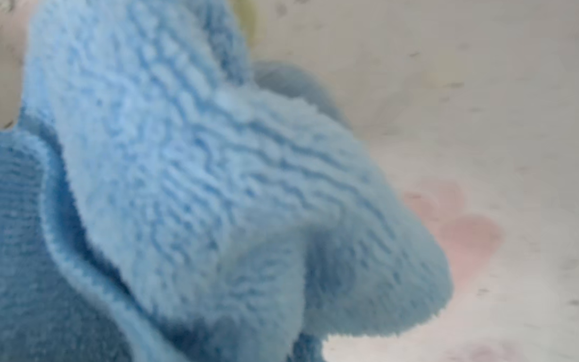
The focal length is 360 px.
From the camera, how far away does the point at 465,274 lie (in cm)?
16.8

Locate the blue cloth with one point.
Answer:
[176,175]

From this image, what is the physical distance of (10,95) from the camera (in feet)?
0.439

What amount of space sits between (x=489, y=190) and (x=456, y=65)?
4.7 centimetres

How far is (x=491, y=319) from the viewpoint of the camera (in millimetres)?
176

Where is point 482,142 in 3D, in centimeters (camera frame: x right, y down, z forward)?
(6.7, -1.4, 14.8)

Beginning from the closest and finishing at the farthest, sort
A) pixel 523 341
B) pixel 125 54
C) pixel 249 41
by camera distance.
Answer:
pixel 125 54 → pixel 249 41 → pixel 523 341

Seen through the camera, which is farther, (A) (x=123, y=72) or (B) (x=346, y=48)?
(B) (x=346, y=48)

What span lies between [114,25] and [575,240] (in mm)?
178

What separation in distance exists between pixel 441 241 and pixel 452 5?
0.084m

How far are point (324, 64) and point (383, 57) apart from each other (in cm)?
2.0

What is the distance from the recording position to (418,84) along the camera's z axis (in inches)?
5.49

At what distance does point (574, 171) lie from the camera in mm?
153

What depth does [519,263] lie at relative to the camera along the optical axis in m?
0.167

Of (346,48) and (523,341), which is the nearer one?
(346,48)

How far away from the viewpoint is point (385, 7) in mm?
130

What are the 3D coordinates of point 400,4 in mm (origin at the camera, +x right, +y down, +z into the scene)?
(37, -57, 130)

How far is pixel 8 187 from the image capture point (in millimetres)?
68
